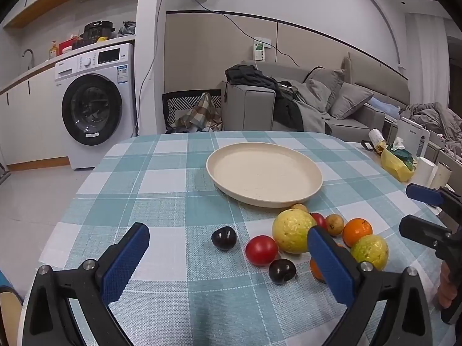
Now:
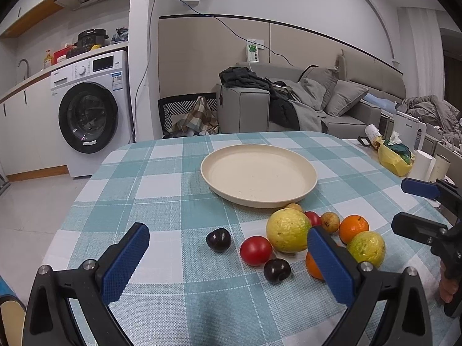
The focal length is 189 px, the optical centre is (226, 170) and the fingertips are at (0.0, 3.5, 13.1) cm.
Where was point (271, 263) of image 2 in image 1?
[276, 263]
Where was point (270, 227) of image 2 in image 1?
[276, 227]
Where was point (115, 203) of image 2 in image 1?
[117, 197]
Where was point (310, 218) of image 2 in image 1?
[316, 219]
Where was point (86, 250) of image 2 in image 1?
[87, 244]
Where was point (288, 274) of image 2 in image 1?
[293, 275]
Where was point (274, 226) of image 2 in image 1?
[281, 226]
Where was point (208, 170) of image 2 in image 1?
[213, 167]
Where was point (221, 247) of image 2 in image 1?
[226, 245]
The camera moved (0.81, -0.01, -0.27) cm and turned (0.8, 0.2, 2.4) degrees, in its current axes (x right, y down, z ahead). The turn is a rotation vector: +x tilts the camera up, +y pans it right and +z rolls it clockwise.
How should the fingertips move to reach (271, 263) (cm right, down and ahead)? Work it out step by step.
In image 1: (276, 263)
Lens distortion: too large to triangulate
Depth by eye ≈ 15.5 cm
Right of the camera ≈ 4.1 cm
Down from the camera ≈ 8.5 cm
From the fingertips = (right, down, depth) - fingertips = (4.1, 8.5, 15.5) - (0.0, 3.5, 13.1) = (4.1, 5.0, 2.4) cm
If I closed now, would that point be between the fingertips? no
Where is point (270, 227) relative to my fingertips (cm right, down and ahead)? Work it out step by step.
In image 1: (276, 227)
Lens distortion: small
Without the rotation = (276, 227) rotated by (-0.8, -0.2, -2.4) degrees = (278, 228)
Disparity in x = 278 - 270 = 8 px, too small to triangulate
Depth by eye ≈ 18.1 cm
Right of the camera ≈ 4.4 cm
Down from the camera ≈ 5.8 cm
From the fingertips = (right, down, depth) - fingertips = (4.4, 5.8, 18.1) - (0.0, 3.5, 13.1) = (4.4, 2.3, 5.0) cm
If I closed now, would that point be between the fingertips? no
